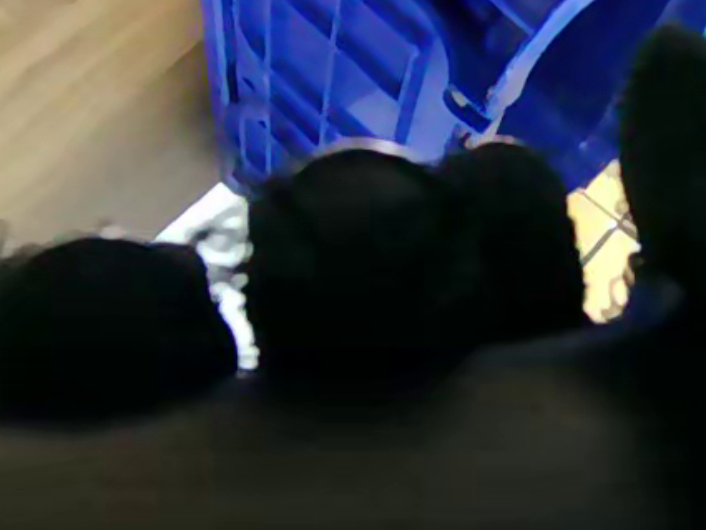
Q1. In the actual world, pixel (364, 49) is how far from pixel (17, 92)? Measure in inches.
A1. My estimate is 6 inches.

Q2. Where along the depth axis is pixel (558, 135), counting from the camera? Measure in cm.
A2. 51 centimeters from the camera.

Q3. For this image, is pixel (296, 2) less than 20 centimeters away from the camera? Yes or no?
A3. no

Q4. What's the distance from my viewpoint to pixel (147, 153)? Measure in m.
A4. I'd estimate 0.46 meters.

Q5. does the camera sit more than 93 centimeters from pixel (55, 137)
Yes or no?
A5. no

